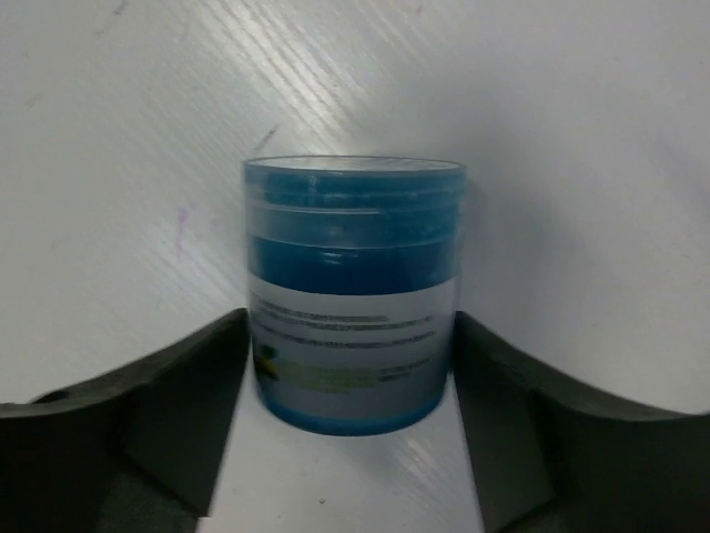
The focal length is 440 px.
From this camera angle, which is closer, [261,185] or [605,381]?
[261,185]

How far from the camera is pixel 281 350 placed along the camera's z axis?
114 mm

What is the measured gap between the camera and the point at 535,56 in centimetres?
14.3

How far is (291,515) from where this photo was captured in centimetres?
20.1

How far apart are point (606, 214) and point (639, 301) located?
3.8cm

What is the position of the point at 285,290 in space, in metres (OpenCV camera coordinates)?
(-0.020, 0.007, 0.108)

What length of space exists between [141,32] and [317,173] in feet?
0.32

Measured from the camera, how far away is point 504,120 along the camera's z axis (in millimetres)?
149

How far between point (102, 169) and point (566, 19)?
16.8 cm

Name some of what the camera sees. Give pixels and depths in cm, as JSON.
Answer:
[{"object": "table", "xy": [577, 133], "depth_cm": 14.9}]

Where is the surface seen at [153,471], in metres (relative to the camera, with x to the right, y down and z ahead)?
(-0.041, 0.040, 0.084)

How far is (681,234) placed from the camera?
158 millimetres

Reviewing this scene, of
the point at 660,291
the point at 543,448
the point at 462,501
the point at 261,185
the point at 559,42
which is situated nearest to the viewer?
the point at 543,448

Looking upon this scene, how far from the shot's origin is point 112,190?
0.524 ft

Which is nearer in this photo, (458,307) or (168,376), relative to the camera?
(168,376)

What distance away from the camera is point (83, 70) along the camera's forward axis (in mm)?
148

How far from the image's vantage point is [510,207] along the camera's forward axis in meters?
0.16

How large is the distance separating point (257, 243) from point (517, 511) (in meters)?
0.08
